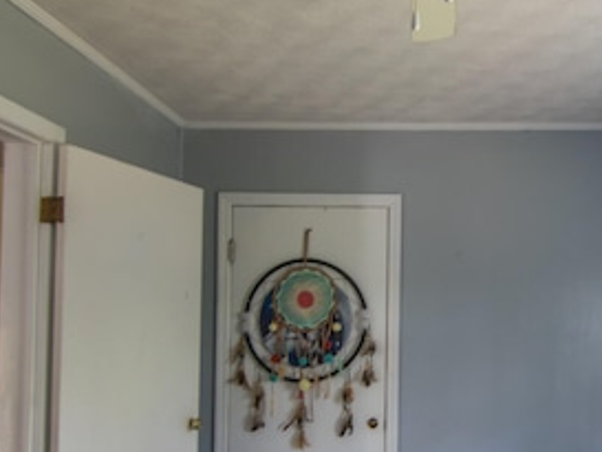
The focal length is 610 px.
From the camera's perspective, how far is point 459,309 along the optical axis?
2.74 m

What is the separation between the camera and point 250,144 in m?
3.15

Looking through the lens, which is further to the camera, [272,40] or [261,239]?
[261,239]

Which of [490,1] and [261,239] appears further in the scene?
[261,239]

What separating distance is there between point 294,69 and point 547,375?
1.69m

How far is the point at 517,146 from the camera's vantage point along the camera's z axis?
9.15 ft

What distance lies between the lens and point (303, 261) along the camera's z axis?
2952 mm

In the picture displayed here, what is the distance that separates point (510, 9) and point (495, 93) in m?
0.66

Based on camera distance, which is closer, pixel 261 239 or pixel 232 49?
pixel 232 49

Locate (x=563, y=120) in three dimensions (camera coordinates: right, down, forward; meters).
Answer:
(1.20, -0.49, 2.67)

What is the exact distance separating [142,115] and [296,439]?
1.56 meters

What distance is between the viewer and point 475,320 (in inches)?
107

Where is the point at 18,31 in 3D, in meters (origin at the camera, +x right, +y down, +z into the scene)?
(-0.80, -0.56, 2.19)

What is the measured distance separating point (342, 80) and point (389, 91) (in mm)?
203

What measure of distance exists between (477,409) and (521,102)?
4.52 feet

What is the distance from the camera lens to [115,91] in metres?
2.70

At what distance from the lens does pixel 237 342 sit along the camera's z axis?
2.99 metres

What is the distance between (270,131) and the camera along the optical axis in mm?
3133

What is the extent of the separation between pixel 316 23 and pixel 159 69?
78 cm

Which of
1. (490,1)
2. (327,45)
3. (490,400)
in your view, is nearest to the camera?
(490,1)

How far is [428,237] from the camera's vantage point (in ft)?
9.29

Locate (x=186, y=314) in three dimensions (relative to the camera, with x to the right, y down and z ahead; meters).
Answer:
(-0.44, 0.38, 2.67)

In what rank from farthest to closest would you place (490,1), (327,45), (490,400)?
(490,400)
(327,45)
(490,1)
